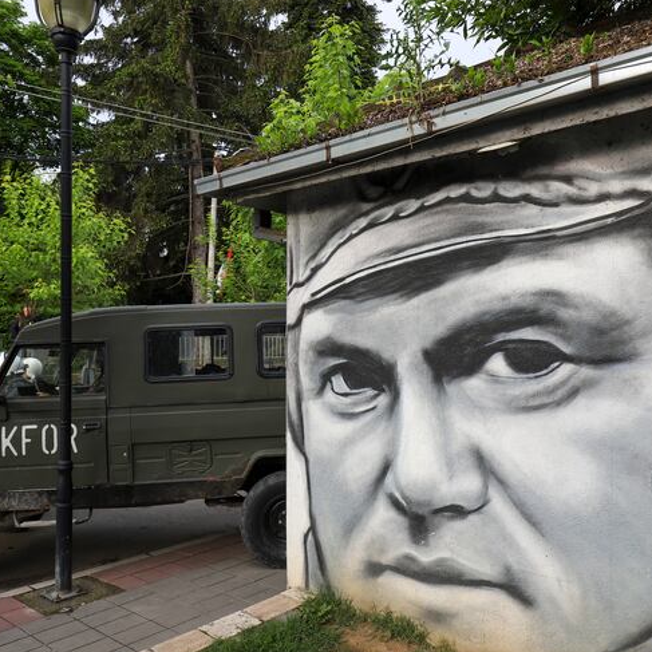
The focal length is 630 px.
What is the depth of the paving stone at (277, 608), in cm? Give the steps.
Edges: (252, 616), (302, 595)
Actual size ≈ 34.5 cm
Apparent size = √((302 − 252)² + (616 − 595)²) = 54 px
Depth = focal length × actual size ÷ apparent size = 630 × 34.5 ÷ 54 = 402.5 cm
